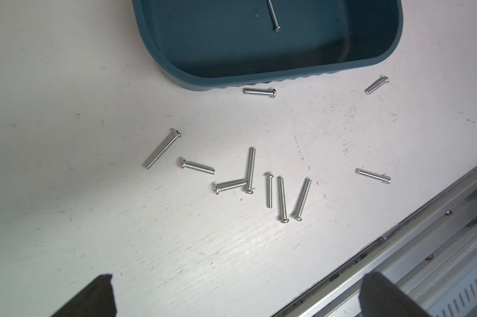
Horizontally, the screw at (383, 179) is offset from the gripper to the right.
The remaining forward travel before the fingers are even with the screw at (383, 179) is 18.9 cm.
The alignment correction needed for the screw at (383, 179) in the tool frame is 16.9 cm to the right and 8.7 cm down.
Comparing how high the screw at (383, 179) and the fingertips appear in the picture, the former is higher.
